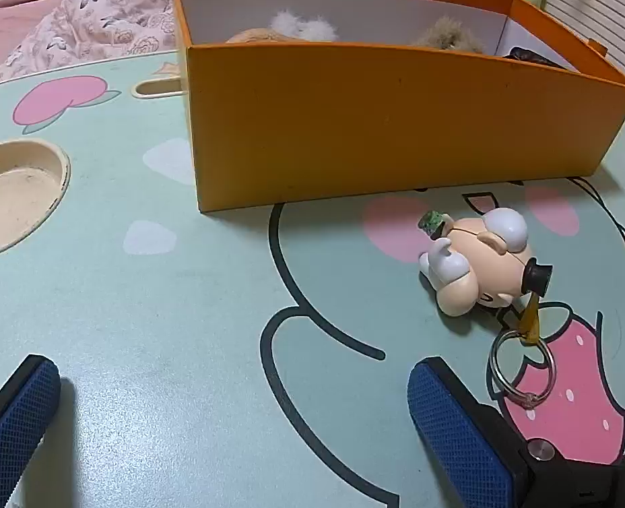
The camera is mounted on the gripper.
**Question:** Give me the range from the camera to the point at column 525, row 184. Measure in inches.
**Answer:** 7.9 inches

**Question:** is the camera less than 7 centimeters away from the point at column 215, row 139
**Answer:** No

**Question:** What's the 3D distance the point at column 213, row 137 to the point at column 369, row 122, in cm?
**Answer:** 5.5 centimeters

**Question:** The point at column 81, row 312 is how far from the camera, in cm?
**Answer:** 11.7 centimeters

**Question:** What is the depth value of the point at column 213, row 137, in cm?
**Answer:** 12.8 centimeters

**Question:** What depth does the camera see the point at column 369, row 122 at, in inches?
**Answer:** 5.6 inches

